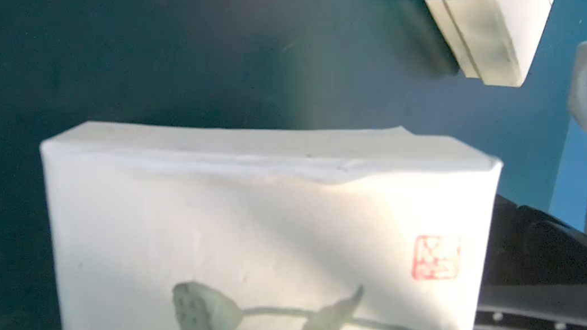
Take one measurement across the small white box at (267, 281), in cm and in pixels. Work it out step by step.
True size ≈ 7.9 cm
Endpoints: (57, 281), (480, 281)
Apparent size = 480 - 57 = 423 px
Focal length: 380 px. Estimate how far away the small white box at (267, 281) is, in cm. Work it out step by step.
Distance = focal length × true size / apparent size = 380 × 7.9 / 423 = 7.1 cm
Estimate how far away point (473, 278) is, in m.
0.070
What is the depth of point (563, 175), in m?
0.535
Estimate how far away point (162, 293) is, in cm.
7.0
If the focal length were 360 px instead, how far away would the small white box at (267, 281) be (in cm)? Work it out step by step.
Distance = focal length × true size / apparent size = 360 × 7.9 / 423 = 6.7 cm
